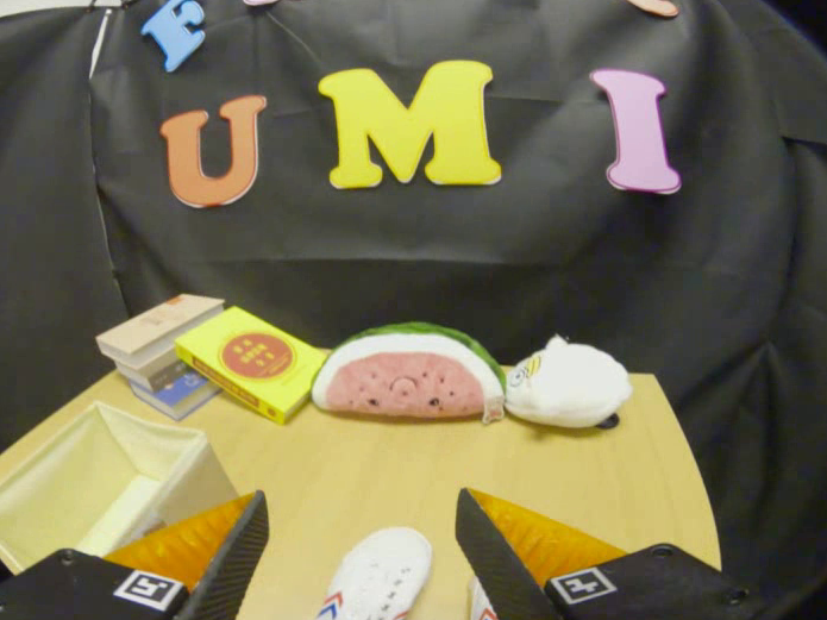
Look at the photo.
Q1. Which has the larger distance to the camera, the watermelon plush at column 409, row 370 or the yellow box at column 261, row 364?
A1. the yellow box

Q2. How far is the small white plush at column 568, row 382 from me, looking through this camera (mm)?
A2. ~471 mm

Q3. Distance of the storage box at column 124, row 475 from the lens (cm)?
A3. ~42.7 cm

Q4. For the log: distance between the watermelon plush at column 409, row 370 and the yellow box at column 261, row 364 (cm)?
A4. ~26.0 cm

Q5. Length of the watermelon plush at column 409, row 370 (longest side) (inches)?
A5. ~10.9 in

